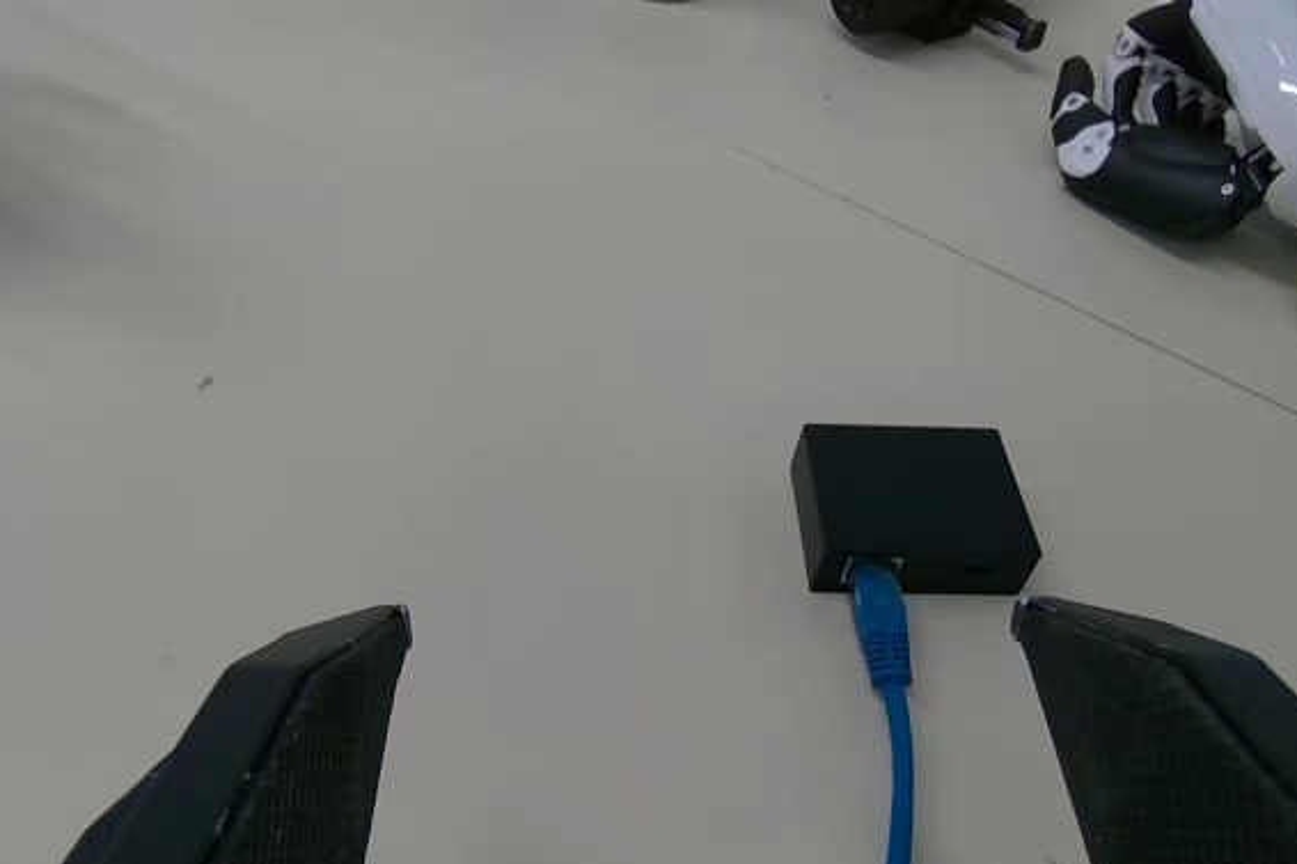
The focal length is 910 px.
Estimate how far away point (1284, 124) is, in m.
0.31
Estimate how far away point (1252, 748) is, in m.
0.07
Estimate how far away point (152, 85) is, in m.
0.37
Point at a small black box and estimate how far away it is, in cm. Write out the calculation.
Pixel: (922, 498)
Edges: (797, 507), (1024, 512)
Size in the image = √((1024 − 797)² + (512 − 507)²) = 227 px
True size ≈ 5.7 cm
Distance = focal length × true size ÷ size in the image = 910 × 5.7 ÷ 227 = 22.9 cm
